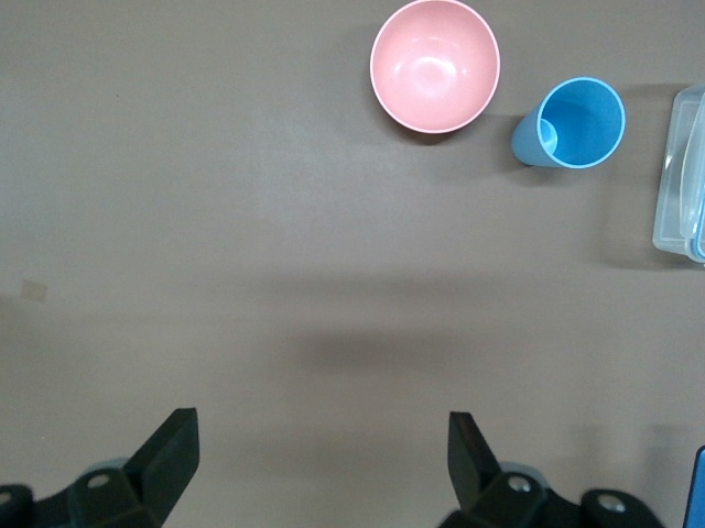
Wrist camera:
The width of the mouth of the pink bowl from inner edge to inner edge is 12.6 cm.
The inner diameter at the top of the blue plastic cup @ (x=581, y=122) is 7.6 cm.
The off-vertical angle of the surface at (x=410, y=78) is 80°.
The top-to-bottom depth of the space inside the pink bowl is 3.9 cm.
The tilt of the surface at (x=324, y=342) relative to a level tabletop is 0°.
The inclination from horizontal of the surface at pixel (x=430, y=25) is 49°.
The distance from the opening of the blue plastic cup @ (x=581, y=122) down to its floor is 10.1 cm.
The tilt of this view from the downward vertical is 8°.
